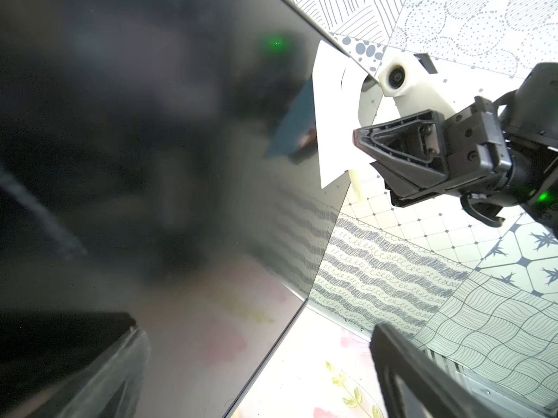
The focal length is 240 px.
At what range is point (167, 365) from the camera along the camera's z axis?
0.115 m

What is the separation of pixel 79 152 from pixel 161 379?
114mm

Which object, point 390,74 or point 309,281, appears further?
point 309,281

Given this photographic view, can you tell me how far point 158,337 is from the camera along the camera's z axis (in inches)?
3.97

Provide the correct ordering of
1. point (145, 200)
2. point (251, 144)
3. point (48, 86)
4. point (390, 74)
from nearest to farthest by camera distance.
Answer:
point (48, 86)
point (145, 200)
point (251, 144)
point (390, 74)

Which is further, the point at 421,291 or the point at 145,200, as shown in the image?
the point at 421,291

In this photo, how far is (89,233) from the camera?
0.059 meters

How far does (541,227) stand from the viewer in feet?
1.640

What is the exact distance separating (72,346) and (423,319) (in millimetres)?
770

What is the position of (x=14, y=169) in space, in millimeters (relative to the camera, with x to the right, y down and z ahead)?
(-52, -7, 42)

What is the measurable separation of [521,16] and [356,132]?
422mm

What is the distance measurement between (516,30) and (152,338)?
0.617m

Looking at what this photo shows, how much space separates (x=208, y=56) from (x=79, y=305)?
0.259 ft

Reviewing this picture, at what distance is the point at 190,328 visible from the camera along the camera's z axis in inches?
4.77

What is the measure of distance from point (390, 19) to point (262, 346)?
55.4 centimetres

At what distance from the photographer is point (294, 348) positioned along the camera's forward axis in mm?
550

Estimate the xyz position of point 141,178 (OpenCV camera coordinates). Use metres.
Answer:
(-0.040, -0.008, 0.066)

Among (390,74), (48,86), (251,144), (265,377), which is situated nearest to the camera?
(48,86)

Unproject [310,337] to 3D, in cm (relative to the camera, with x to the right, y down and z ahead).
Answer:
(7.3, 29.2, 58.7)

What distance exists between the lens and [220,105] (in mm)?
82

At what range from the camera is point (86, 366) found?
0.074m

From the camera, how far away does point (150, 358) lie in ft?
0.329

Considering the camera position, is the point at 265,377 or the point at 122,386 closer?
the point at 122,386
